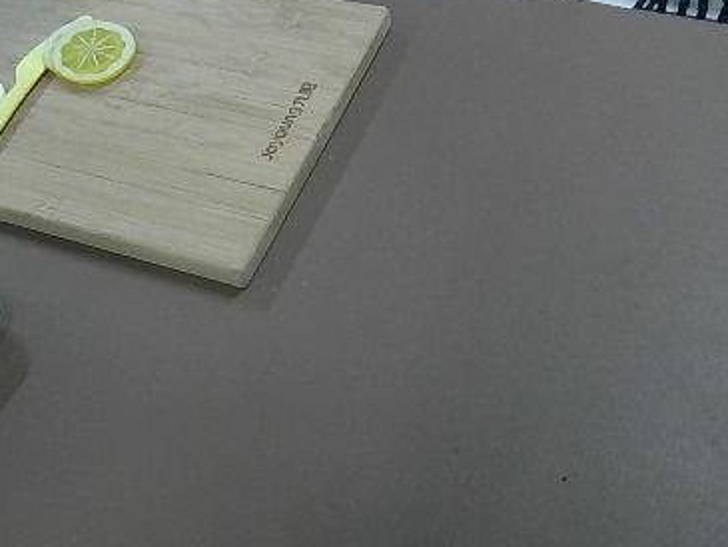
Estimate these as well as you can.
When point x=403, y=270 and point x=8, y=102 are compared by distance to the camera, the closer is point x=403, y=270.
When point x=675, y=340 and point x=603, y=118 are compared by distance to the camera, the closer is point x=675, y=340.
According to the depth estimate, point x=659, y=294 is 50.9 cm from the camera.
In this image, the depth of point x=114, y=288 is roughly 55.4 cm.
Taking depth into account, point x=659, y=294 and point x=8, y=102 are 44.1 cm apart.
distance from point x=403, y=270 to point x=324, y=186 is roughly 8.5 cm
